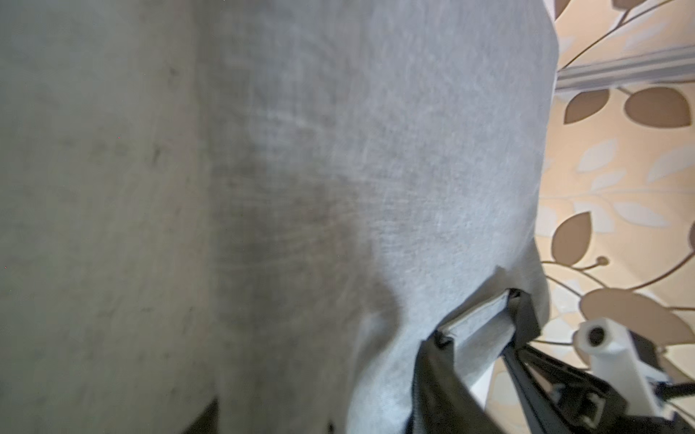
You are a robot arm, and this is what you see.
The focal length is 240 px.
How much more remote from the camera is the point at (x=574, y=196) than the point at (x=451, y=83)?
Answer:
around 40.7 cm
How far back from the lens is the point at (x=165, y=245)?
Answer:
around 6.9 cm
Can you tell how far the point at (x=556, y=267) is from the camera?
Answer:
around 50.1 cm
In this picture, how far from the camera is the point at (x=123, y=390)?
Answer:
around 6.7 cm
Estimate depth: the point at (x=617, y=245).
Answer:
around 45.3 cm
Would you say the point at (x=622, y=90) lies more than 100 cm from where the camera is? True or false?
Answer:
false
